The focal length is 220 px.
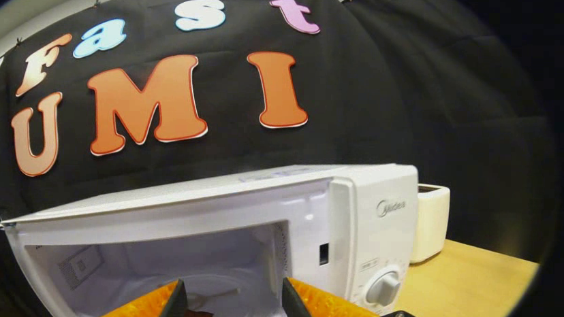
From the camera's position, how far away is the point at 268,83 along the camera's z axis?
64.2cm

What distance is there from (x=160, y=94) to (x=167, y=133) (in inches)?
5.37

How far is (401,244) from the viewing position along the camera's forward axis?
164mm

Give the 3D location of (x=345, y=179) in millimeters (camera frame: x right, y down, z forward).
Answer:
(49, 17, 161)

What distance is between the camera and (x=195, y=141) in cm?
55.3

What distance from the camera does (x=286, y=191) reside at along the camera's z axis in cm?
16.3

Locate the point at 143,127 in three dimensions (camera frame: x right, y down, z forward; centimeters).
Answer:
(-36.8, -11.0, 49.9)

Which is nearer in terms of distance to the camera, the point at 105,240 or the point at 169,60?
the point at 105,240

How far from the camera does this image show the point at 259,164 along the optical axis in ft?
2.022

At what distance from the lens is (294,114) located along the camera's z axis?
0.664 metres

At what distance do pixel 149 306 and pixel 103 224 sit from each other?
8.4 cm

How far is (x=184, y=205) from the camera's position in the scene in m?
0.138

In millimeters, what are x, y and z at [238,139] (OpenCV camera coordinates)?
(-121, -63, 597)

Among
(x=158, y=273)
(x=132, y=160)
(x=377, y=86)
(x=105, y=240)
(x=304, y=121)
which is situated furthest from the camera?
(x=377, y=86)

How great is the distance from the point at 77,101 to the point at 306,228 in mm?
725

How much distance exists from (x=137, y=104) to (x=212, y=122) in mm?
231

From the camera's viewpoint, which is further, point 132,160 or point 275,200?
point 132,160

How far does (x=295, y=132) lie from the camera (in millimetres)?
661

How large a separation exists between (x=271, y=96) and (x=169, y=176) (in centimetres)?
40.2

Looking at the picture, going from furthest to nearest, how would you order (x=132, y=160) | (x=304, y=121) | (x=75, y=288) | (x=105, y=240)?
(x=304, y=121), (x=132, y=160), (x=75, y=288), (x=105, y=240)

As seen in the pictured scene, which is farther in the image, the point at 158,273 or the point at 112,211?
the point at 158,273

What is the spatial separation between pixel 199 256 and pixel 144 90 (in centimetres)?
53.2

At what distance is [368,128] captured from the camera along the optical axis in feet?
2.521
